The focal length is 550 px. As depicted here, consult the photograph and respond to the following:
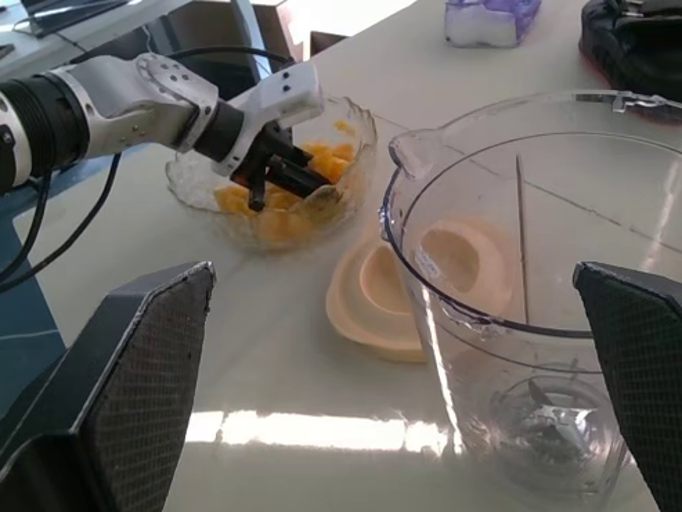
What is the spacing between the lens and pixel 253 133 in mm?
420

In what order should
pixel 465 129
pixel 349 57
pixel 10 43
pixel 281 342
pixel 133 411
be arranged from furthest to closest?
pixel 10 43
pixel 349 57
pixel 281 342
pixel 465 129
pixel 133 411

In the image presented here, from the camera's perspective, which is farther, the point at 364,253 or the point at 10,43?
the point at 10,43

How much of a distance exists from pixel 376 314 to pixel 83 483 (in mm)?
317

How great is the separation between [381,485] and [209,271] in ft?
0.831

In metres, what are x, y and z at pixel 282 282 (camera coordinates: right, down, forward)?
(-0.046, 0.022, 0.440)

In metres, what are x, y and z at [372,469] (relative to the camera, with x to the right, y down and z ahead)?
(0.019, 0.125, 0.321)

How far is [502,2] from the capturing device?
65.1 cm

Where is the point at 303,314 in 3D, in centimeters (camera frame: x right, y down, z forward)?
(-2.8, 4.4, 41.3)

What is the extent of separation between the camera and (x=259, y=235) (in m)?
0.450

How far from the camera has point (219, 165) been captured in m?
0.436

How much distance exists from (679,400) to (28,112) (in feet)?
1.151

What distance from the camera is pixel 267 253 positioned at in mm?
467

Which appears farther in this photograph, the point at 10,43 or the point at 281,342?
the point at 10,43

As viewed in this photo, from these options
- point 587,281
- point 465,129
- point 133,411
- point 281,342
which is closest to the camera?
point 133,411

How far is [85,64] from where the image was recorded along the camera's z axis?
1.161 feet

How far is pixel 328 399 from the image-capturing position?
36.1cm

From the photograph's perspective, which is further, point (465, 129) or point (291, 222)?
point (291, 222)

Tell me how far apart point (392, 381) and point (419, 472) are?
0.063 metres

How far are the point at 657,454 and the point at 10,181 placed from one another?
1.125ft

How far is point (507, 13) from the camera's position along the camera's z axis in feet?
2.080

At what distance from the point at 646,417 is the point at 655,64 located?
51.0cm

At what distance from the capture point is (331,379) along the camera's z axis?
37.0 cm
